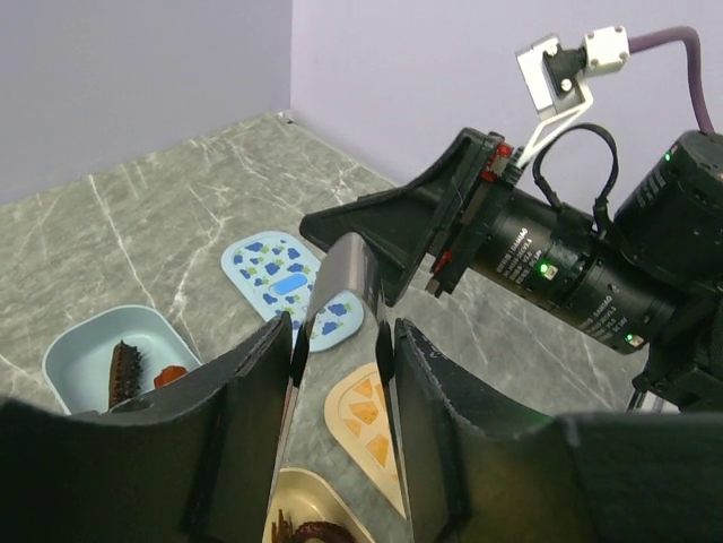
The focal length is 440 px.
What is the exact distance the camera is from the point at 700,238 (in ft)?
0.642

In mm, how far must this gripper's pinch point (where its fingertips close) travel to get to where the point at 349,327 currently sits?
331

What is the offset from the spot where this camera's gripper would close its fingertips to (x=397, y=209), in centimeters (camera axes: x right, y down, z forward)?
(2.6, -5.3, 9.4)

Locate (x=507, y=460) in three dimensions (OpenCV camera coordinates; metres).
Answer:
(0.015, 0.019, 0.044)

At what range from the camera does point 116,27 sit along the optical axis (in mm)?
539

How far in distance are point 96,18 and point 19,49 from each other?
0.298ft

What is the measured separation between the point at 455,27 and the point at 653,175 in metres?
0.448

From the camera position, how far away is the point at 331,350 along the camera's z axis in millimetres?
463

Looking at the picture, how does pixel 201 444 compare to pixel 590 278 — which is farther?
pixel 590 278

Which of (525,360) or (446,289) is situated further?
(525,360)

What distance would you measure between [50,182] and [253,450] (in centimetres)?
63.2

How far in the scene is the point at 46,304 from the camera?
45.2cm

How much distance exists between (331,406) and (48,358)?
0.803 ft

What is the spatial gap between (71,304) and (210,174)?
0.895 ft

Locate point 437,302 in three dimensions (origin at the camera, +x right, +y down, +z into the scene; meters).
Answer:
(0.093, 0.034, 0.532)

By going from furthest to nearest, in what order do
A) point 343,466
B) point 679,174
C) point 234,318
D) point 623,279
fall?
1. point 234,318
2. point 343,466
3. point 623,279
4. point 679,174

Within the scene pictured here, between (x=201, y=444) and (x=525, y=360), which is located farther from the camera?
(x=525, y=360)

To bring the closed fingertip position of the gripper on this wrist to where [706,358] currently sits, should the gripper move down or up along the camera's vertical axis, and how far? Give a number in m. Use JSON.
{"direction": "down", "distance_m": 0.025}

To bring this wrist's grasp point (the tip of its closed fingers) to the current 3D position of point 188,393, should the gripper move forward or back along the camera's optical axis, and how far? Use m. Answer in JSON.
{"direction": "back", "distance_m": 0.067}

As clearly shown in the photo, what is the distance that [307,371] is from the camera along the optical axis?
0.441m

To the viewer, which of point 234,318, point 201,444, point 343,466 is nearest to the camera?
point 201,444

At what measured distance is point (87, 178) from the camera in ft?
1.977

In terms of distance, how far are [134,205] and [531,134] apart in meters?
0.523

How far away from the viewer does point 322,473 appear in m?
0.375

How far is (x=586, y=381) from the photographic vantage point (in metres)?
0.480

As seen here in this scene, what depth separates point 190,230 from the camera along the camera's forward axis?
558 millimetres

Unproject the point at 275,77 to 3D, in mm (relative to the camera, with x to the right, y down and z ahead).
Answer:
(-149, -344, 771)
